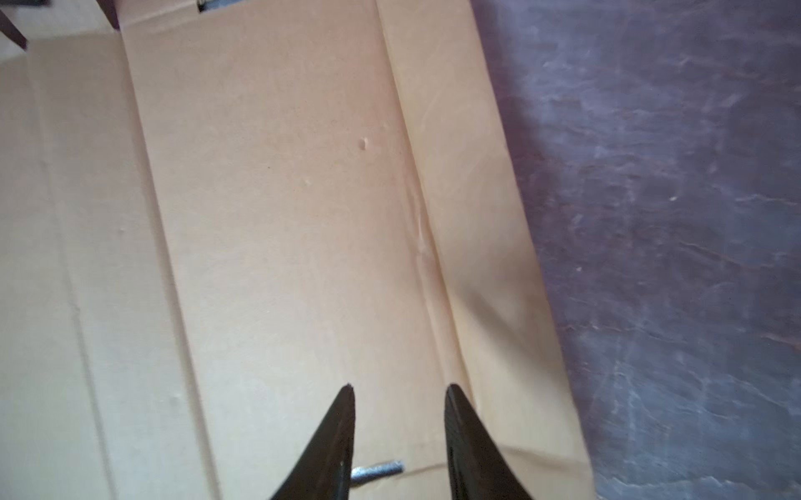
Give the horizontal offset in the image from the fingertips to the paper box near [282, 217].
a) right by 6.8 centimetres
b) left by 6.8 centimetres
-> b) left by 6.8 centimetres
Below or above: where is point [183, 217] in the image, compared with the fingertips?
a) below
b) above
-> b) above
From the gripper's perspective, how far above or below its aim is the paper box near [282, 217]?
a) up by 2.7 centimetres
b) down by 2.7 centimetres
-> a) up by 2.7 centimetres
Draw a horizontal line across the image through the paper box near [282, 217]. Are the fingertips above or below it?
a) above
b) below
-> b) below
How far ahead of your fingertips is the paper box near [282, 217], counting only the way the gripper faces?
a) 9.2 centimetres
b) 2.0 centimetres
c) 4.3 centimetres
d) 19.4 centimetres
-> a) 9.2 centimetres
